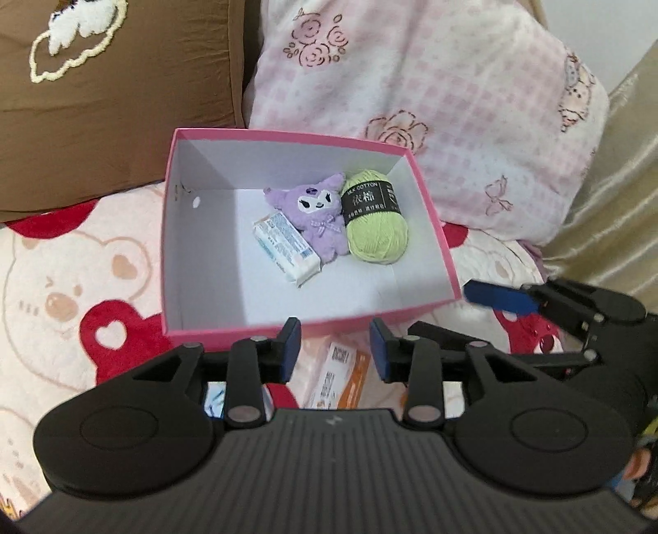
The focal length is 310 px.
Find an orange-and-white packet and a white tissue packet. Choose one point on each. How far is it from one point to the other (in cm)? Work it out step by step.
Orange-and-white packet: pixel (341, 378), depth: about 30.7 cm
White tissue packet: pixel (287, 247), depth: about 35.3 cm
Gap in the image plane: about 15.3 cm
Depth gap = 35.3 - 30.7 = 4.6 cm
Straight-line distance = sqrt(gap in the image plane^2 + depth gap^2) = sqrt(15.3^2 + 4.6^2) = 16.0 cm
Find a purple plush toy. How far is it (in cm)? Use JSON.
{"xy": [316, 218], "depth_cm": 36.9}
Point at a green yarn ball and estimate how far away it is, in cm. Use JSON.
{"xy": [376, 222], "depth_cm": 35.6}
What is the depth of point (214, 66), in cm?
27.2
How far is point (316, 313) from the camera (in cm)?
35.5
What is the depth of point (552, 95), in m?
0.338
